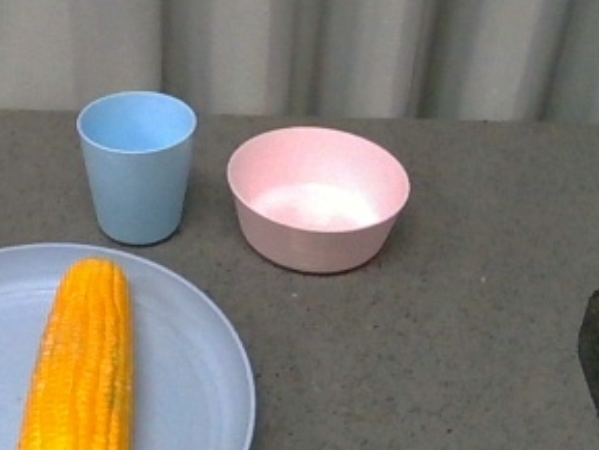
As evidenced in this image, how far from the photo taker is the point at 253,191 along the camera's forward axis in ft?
1.940

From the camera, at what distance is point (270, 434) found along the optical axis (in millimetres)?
444

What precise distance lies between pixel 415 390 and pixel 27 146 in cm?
35.3

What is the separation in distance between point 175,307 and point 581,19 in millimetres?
452

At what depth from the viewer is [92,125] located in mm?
535

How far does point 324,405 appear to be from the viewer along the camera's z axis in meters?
0.463

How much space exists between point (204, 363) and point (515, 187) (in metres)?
0.307

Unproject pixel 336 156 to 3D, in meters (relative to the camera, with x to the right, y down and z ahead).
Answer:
(0.026, -0.051, 0.613)

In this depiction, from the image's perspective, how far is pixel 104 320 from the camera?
1.411 feet

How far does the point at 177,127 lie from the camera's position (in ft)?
1.806

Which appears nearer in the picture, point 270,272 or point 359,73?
point 270,272

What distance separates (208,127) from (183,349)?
0.269 m

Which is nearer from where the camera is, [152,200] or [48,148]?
[152,200]

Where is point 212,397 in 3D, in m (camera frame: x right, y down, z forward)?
(-0.046, 0.089, 0.442)

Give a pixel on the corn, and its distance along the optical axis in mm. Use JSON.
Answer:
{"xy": [77, 388], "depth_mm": 385}

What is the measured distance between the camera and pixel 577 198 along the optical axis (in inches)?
25.55

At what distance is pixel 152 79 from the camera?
69.1 cm

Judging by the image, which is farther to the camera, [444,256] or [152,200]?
[444,256]
